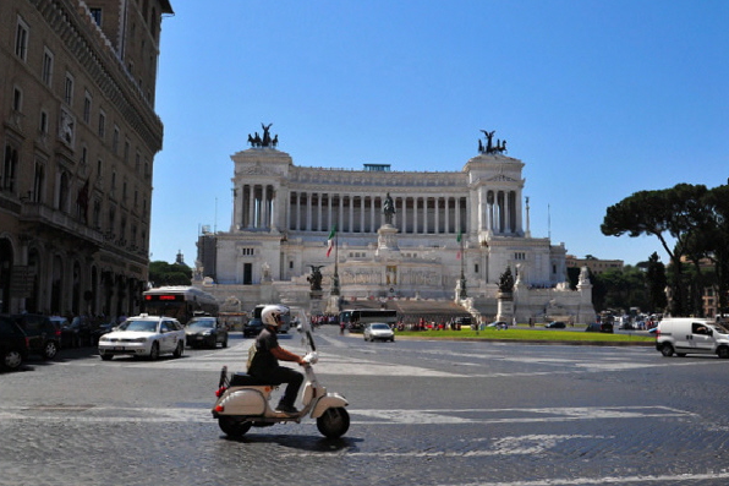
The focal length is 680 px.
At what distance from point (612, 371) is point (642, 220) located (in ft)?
175

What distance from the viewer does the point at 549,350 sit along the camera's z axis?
33137 mm

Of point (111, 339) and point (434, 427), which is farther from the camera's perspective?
point (111, 339)

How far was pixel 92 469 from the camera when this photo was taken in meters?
7.25

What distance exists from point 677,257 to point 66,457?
67988mm

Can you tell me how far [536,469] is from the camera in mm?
7353

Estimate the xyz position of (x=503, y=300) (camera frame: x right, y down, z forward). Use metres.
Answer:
(15.07, 6.23, 73.25)

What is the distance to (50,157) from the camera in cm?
3859

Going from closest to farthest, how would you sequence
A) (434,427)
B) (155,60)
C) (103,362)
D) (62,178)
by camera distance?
(434,427) → (103,362) → (62,178) → (155,60)

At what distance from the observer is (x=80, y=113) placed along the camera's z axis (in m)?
43.3

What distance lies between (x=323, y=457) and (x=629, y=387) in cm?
1064

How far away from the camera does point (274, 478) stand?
6.94m

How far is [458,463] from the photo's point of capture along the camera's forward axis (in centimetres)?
763

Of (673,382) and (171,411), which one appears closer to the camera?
(171,411)

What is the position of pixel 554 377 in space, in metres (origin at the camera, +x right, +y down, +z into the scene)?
(5.27, 3.72, 18.64)

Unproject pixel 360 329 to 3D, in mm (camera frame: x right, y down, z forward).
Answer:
(-339, 7628, 59932)

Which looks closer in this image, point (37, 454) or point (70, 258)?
point (37, 454)

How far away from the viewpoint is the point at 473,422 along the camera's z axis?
10.5 metres

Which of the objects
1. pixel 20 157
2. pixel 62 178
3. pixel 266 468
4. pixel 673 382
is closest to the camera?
pixel 266 468

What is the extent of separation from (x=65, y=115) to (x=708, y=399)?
37602 mm

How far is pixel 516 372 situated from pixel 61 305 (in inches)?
1180

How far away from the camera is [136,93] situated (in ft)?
181

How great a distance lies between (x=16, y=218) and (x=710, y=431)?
32694mm
